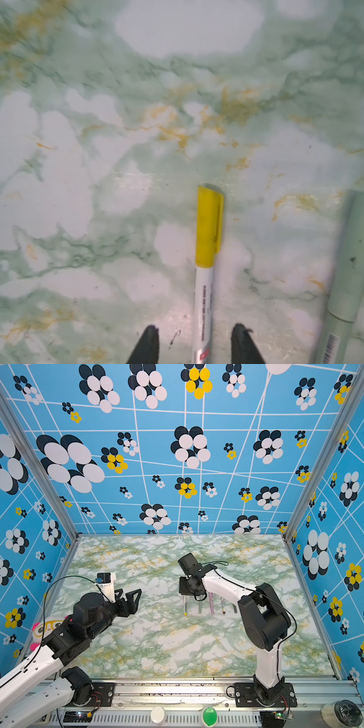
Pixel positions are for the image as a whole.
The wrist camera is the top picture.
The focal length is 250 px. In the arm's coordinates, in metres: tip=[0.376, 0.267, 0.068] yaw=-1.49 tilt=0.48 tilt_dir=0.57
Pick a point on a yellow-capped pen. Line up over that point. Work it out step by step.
Yellow-capped pen: pixel (205, 288)
Spot straight below the gripper: (208, 289)
Gap right in the image ≈ -0.002 m
Gap up in the image ≈ 0.000 m
Image right, in the arm's axes = (cos(yaw), sin(yaw)) = (cos(-1.49), sin(-1.49)) = (0.081, -0.997)
Image up, in the arm's axes = (-sin(yaw), cos(yaw)) = (0.997, 0.081)
Move = gap right · image right + gap up · image up = -0.002 · (0.081, -0.997) + 0.000 · (0.997, 0.081) = (0.000, 0.002) m
New position = tip + move = (0.376, 0.267) + (0.000, 0.002) = (0.376, 0.269) m
Distance to move = √(0.000² + 0.002²) = 0.002 m
Lined up to begin with (within 0.02 m)? 0.002 < 0.02, so yes
